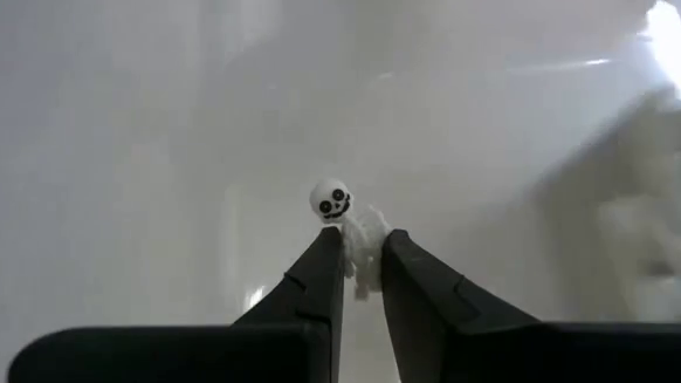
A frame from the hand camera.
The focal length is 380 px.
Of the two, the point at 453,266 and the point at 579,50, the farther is the point at 579,50.
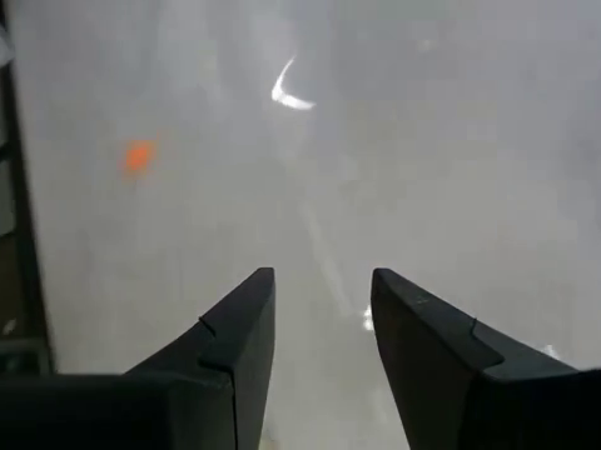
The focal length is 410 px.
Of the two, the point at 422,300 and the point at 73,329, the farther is the point at 73,329.
